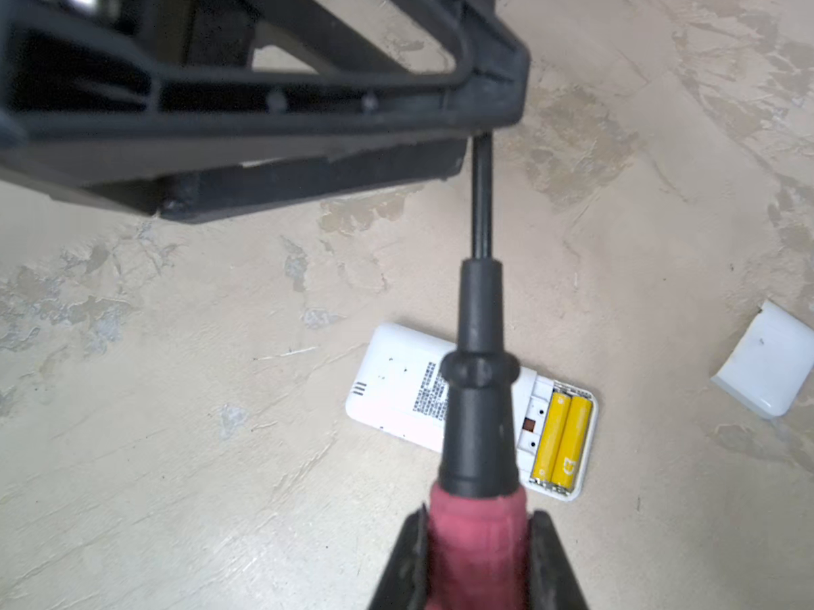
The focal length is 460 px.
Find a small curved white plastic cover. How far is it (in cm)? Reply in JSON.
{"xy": [766, 368], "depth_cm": 24.1}
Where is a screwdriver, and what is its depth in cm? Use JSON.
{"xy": [475, 322], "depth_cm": 9.2}
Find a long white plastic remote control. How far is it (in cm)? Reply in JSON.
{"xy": [401, 393], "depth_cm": 24.3}
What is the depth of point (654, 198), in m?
0.30
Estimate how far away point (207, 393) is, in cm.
26.9
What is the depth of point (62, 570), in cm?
23.9
